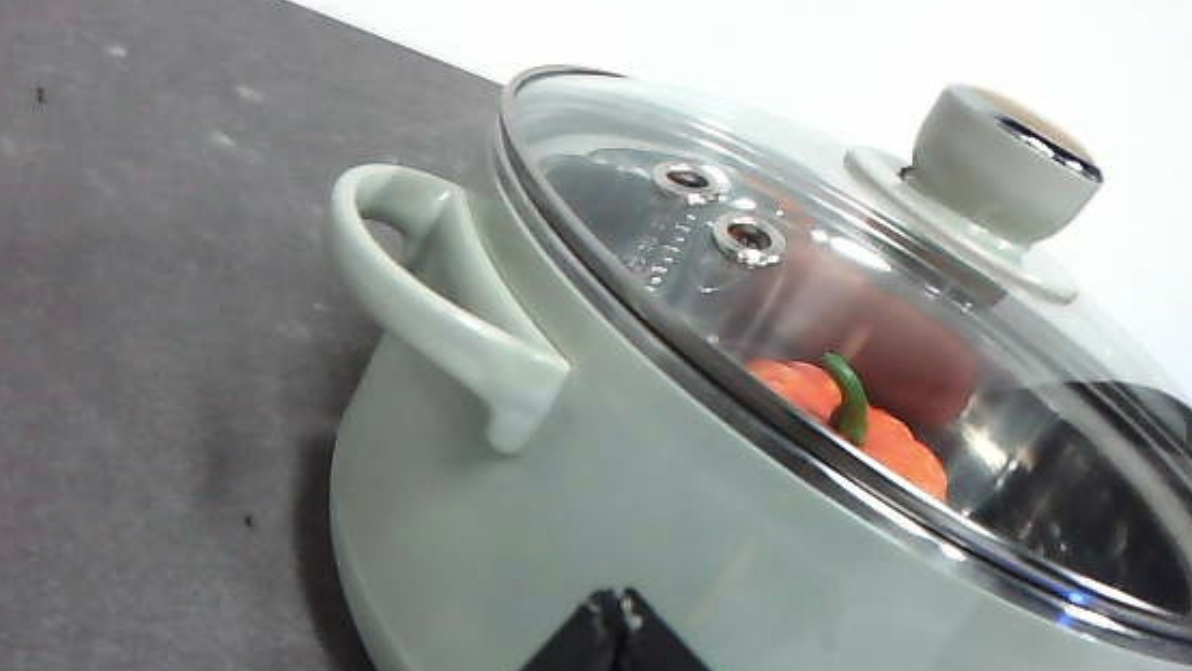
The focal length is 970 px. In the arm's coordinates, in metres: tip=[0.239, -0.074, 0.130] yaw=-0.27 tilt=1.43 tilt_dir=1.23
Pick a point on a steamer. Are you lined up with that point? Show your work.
Steamer: pixel (601, 530)
Where the gripper would land if lowered vertically: below the image
Error right in the image ≈ 0.008 m
Error up in the image ≈ 0.054 m
Image right, in the arm's axes = (cos(yaw), sin(yaw)) = (cos(-0.27), sin(-0.27)) = (0.964, -0.267)
Image up, in the arm's axes = (-sin(yaw), cos(yaw)) = (0.267, 0.964)
Move = error right × image right + error up × image up = 0.008 × (0.964, -0.267) + 0.054 × (0.267, 0.964) = (0.022, 0.050) m
Target = tip + move = (0.239, -0.074) + (0.022, 0.050) = (0.261, -0.024) m
Length of the move = √(0.022² + 0.050²) = 0.055 m
Lined up (within 0.02 m)? 0.055 ≥ 0.02, so no
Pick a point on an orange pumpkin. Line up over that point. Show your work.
Orange pumpkin: pixel (868, 424)
Where the gripper would land if lowered vertically: below the image
Error right in the image ≈ 0.091 m
Error up in the image ≈ 0.150 m
Image right, in the arm's axes = (cos(yaw), sin(yaw)) = (cos(-0.27), sin(-0.27)) = (0.964, -0.267)
Image up, in the arm's axes = (-sin(yaw), cos(yaw)) = (0.267, 0.964)
Move = error right × image right + error up × image up = 0.091 × (0.964, -0.267) + 0.150 × (0.267, 0.964) = (0.128, 0.120) m
Target = tip + move = (0.239, -0.074) + (0.128, 0.120) = (0.367, 0.046) m
Length of the move = √(0.128² + 0.120²) = 0.175 m
Lined up to begin with (within 0.02 m)? 0.175 ≥ 0.02, so no
